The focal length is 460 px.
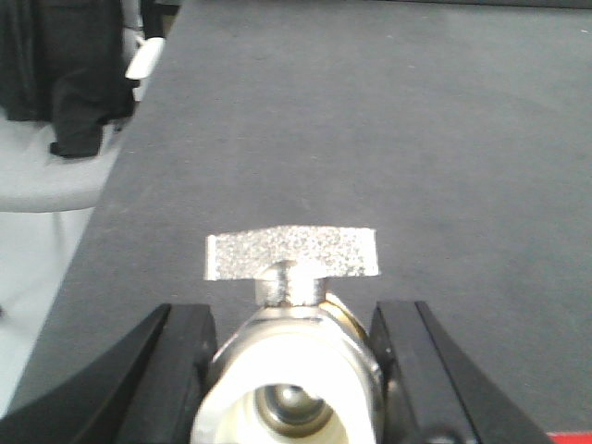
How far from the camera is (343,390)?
0.295 feet

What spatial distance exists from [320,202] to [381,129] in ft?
0.593

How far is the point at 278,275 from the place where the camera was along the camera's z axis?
12.0 cm

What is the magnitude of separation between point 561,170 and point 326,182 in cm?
30.2

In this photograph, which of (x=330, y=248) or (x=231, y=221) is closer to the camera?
(x=330, y=248)

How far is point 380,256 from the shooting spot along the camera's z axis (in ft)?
1.530

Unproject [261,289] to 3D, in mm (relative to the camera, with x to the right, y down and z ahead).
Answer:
(-6, 23, 120)

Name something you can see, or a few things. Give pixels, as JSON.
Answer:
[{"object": "valve", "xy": [292, 388]}]

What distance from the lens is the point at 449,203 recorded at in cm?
53.4

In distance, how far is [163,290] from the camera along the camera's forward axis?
440 mm

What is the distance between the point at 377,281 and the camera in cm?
44.1

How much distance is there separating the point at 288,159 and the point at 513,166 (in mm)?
287

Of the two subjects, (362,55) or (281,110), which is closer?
(281,110)

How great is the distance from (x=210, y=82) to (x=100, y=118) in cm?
51.2

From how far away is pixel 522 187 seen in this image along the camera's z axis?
556mm

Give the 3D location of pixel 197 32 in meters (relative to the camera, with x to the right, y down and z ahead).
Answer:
(-0.162, -0.313, 0.850)

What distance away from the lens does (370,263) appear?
39.8 cm

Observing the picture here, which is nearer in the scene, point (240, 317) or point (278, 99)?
point (240, 317)
